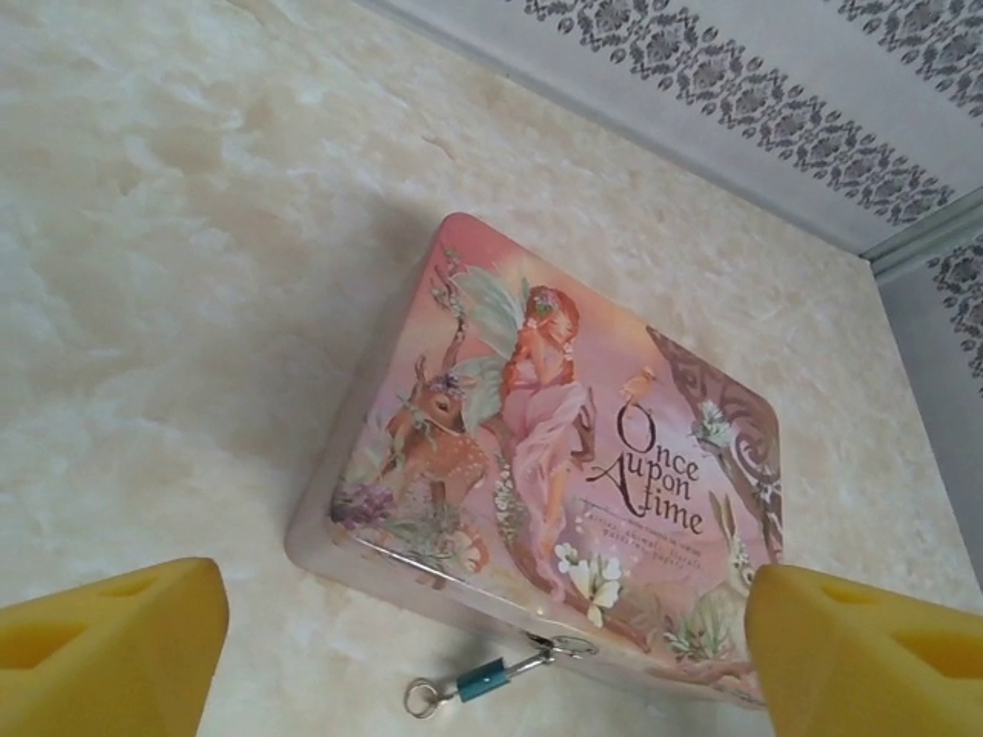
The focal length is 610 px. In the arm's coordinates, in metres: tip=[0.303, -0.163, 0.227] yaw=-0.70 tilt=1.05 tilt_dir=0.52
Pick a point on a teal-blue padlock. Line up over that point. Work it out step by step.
Teal-blue padlock: pixel (421, 699)
Going straight down, the gripper lands at: (224, 657)
Gap right in the image ≈ 0.093 m
Gap up in the image ≈ -0.014 m
Image right, in the arm's axes = (cos(yaw), sin(yaw)) = (cos(-0.70), sin(-0.70)) = (0.765, -0.644)
Image up, in the arm's axes = (-sin(yaw), cos(yaw)) = (0.644, 0.765)
Move = gap right × image right + gap up × image up = 0.093 × (0.765, -0.644) + (-0.014) × (0.644, 0.765) = (0.062, -0.071) m
New position = tip + move = (0.303, -0.163) + (0.062, -0.071) = (0.365, -0.234) m
Length of the move = √(0.062² + (-0.071)²) = 0.094 m
Lined up before the move (within 0.02 m)? 0.094 ≥ 0.02, so no
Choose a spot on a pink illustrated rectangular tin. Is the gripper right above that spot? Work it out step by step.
Pink illustrated rectangular tin: pixel (541, 469)
Going straight down, the gripper lands at: (224, 657)
Gap right in the image ≈ 0.105 m
Gap up in the image ≈ 0.080 m
Image right, in the arm's axes = (cos(yaw), sin(yaw)) = (cos(-0.70), sin(-0.70)) = (0.765, -0.644)
Image up, in the arm's axes = (-sin(yaw), cos(yaw)) = (0.644, 0.765)
Move = gap right × image right + gap up × image up = 0.105 × (0.765, -0.644) + 0.080 × (0.644, 0.765) = (0.132, -0.006) m
New position = tip + move = (0.303, -0.163) + (0.132, -0.006) = (0.435, -0.169) m
Length of the move = √(0.132² + (-0.006)²) = 0.132 m
Lined up (within 0.02 m)? 0.132 ≥ 0.02, so no
